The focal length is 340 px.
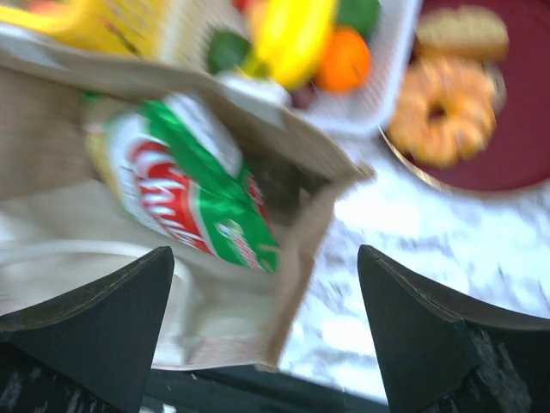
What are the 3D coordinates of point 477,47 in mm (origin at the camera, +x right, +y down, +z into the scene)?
(245, -197, 409)

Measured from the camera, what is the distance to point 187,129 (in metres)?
0.24

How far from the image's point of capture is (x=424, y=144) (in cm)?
40.9

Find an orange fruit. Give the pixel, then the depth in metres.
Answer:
(344, 58), 0.387 metres

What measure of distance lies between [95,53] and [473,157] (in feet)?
1.44

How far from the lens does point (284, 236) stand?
43.7 centimetres

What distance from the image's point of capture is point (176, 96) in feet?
0.82

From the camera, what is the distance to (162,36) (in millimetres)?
371

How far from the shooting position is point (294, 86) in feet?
1.21

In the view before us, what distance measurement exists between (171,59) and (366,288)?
1.142 feet

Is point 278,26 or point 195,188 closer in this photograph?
point 195,188

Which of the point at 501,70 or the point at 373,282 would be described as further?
the point at 501,70

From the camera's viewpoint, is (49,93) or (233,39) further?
(233,39)

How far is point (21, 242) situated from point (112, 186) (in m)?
0.11

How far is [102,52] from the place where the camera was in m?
0.29

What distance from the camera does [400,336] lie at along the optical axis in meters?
0.10

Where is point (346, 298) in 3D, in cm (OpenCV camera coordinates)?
(9.0, 11.8, 43.9)

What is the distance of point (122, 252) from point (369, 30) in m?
0.40
